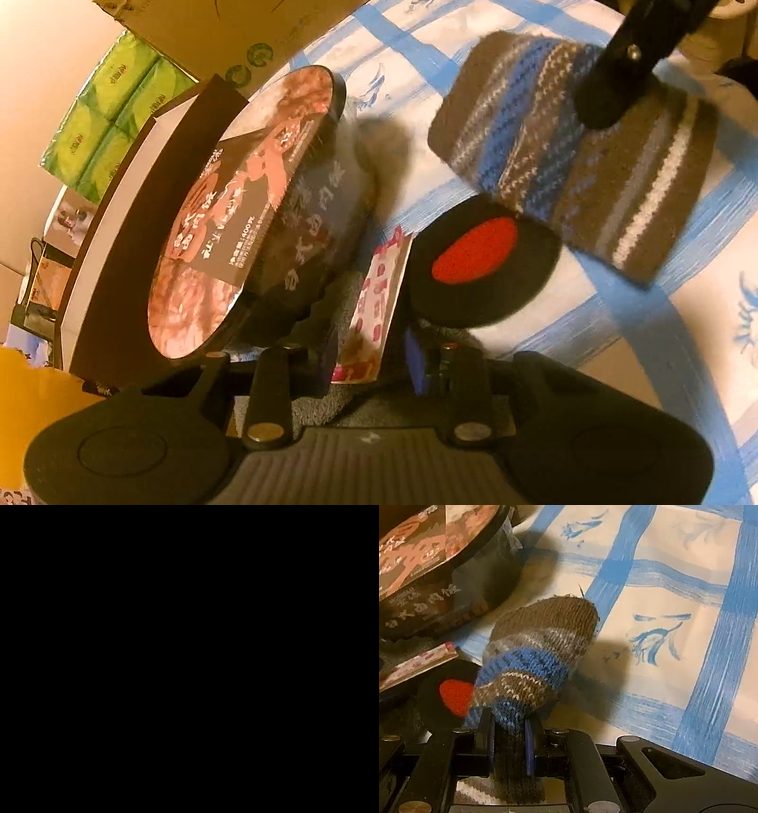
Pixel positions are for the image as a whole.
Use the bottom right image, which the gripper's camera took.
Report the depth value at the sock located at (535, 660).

5.7 in

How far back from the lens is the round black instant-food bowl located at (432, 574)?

8.8 in

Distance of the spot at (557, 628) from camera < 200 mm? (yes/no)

yes

